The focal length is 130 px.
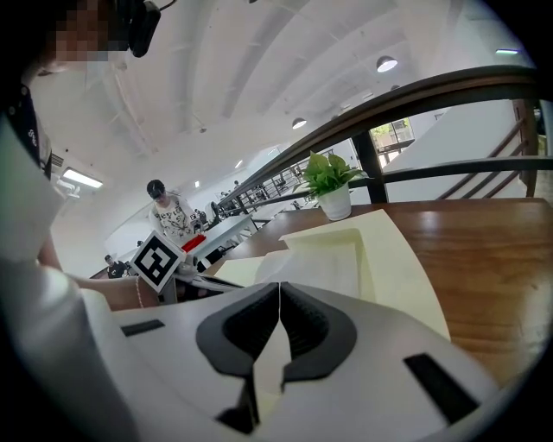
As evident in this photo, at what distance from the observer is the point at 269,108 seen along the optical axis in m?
3.615

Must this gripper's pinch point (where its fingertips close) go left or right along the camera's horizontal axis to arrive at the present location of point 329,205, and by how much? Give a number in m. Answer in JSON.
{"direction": "right", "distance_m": 0.148}

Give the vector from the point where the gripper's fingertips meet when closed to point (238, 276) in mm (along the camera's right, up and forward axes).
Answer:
(-113, -114, 253)

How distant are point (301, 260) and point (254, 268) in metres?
0.150

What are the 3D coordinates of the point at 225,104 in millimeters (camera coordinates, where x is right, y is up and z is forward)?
(-1423, 3110, 2650)

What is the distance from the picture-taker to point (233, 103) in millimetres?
2758

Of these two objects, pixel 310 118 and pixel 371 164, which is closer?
pixel 371 164

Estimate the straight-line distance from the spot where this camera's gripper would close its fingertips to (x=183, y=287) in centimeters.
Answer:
14.9

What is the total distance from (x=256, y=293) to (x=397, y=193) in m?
0.544

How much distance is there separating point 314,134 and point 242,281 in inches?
20.69

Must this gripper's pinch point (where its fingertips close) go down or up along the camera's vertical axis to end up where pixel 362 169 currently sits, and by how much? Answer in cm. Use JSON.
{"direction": "up", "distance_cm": 21.8}

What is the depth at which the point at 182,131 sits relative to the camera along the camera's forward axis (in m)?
2.731

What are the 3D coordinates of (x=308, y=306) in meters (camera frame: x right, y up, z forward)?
(0.017, -0.050, 0.067)

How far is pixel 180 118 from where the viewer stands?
7.445 ft

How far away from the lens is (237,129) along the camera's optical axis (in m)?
3.546

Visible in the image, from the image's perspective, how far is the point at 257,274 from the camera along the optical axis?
12.71 inches

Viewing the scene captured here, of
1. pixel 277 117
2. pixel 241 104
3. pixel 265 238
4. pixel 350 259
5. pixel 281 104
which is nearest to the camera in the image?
pixel 350 259

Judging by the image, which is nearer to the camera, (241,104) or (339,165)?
(339,165)

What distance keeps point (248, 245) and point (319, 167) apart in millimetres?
404

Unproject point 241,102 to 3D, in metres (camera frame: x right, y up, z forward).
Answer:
(-1.043, 3.342, 2.867)

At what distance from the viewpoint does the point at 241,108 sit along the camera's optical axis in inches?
122.60

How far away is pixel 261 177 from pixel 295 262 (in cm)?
65.2

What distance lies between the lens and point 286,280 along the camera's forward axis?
0.254 meters

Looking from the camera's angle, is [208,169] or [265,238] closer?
[265,238]

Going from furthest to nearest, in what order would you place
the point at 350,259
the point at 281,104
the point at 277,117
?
the point at 277,117 > the point at 281,104 > the point at 350,259

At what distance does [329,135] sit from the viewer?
0.364m

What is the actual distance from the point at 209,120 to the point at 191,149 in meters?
0.989
